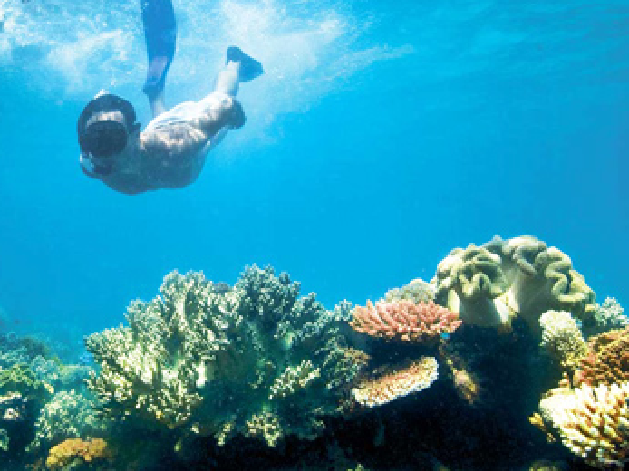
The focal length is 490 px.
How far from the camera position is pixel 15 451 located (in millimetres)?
4971

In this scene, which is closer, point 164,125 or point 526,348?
point 526,348

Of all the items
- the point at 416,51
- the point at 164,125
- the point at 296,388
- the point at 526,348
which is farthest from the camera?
the point at 416,51

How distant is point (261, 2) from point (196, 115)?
17.1 m

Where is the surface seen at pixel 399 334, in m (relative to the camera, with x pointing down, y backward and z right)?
(0.90, -5.20, 0.68)

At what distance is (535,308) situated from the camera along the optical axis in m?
5.77

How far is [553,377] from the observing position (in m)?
5.54

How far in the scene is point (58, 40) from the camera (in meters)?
23.9

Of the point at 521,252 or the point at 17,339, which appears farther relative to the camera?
the point at 17,339

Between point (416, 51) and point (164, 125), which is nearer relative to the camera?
point (164, 125)

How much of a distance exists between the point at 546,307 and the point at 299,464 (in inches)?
114

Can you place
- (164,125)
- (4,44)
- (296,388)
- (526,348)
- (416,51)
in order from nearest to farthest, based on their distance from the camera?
(296,388), (526,348), (164,125), (4,44), (416,51)

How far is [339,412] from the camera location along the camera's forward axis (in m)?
4.63

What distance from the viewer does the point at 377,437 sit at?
4783 millimetres

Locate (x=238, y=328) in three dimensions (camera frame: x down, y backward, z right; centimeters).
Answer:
(82, -445, -74)

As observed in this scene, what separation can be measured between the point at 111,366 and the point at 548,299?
14.1 feet

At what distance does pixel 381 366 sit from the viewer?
519 centimetres

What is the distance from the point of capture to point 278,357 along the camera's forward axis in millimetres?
4607

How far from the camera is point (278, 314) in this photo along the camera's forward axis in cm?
467

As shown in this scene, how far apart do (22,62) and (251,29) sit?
14339mm

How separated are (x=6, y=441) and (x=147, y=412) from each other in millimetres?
1894

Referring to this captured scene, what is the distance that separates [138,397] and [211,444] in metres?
0.77

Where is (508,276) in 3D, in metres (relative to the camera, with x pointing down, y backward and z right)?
(0.37, -5.95, 1.83)
